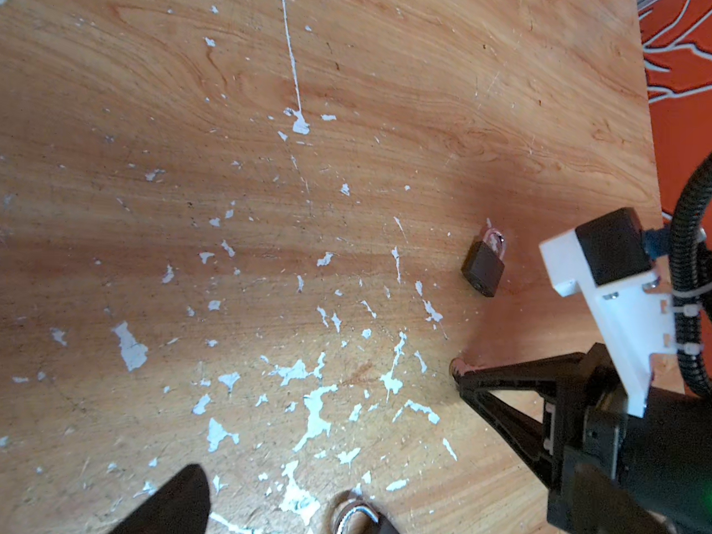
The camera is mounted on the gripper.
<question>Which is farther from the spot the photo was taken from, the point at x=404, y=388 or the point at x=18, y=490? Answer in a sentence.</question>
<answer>The farther one is the point at x=404, y=388.</answer>
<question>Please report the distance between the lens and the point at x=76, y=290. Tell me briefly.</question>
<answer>0.17 metres from the camera.</answer>
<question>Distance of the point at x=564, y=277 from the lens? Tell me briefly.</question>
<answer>Maybe 0.19 metres.</answer>
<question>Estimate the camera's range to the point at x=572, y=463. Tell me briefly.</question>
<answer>Looks like 0.18 metres.</answer>
